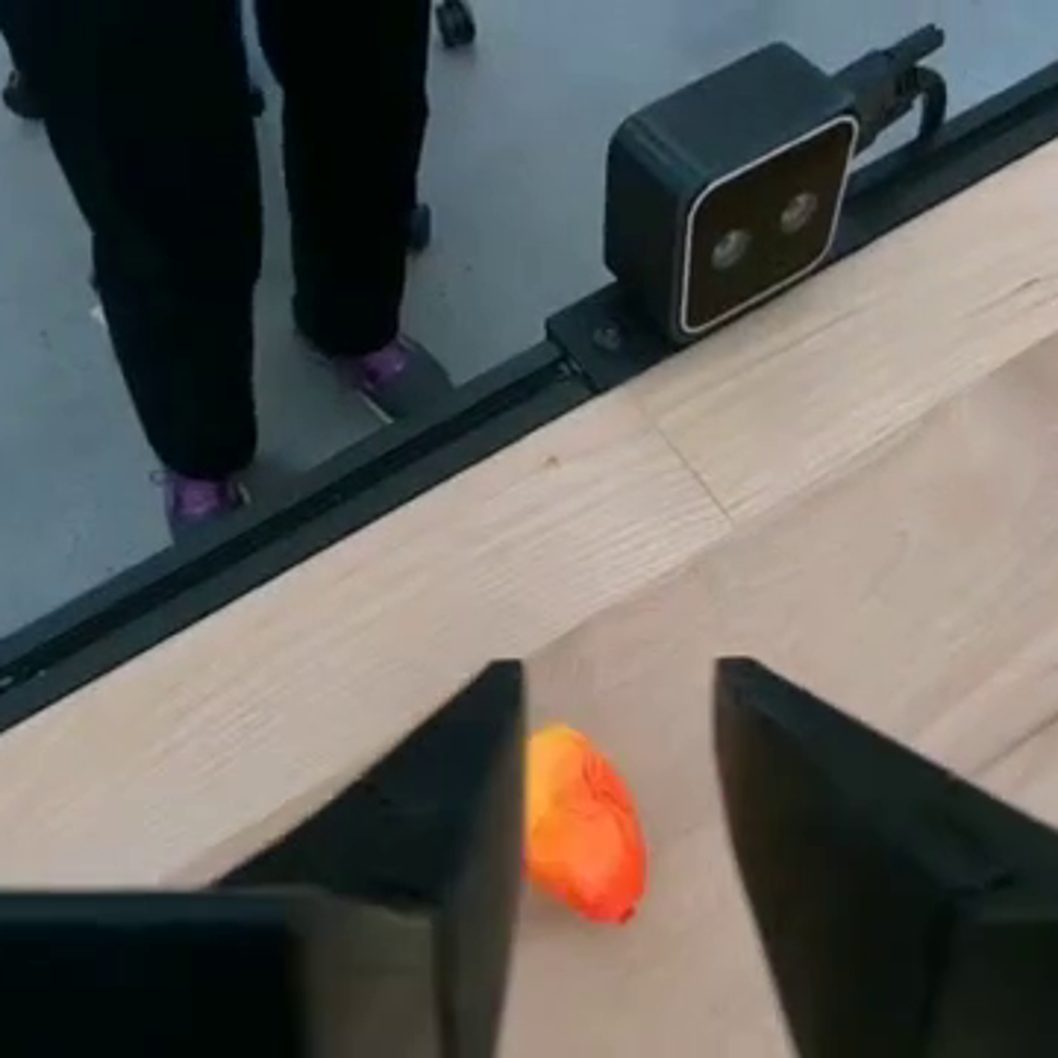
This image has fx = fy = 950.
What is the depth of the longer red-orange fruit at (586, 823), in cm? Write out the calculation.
Physical span: about 3.0 cm
Opposite edges: (586, 739), (586, 915)
Span in pixels = 915 - 739 = 176 px
Distance from the camera = focal length * physical span / span in pixels = 950 * 3.0 / 176 = 16.2 cm
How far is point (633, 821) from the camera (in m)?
0.163
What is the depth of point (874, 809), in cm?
6.8
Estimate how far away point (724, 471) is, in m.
0.210
